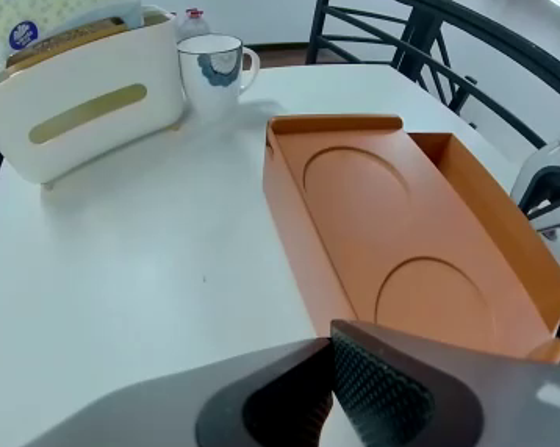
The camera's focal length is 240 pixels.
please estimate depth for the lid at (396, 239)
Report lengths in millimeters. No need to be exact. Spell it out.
One hundred thirty-two millimetres

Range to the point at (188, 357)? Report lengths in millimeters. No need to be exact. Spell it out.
One hundred fifty-one millimetres

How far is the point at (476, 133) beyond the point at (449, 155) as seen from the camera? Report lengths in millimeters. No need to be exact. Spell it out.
One hundred six millimetres

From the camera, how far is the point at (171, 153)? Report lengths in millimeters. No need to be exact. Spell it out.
Two hundred fifty-one millimetres

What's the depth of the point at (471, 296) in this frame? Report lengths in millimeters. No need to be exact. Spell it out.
One hundred thirteen millimetres

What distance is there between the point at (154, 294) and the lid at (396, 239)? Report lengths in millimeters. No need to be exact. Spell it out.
One hundred seventy-seven millimetres

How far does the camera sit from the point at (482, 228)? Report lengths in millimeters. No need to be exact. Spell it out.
One hundred forty-four millimetres

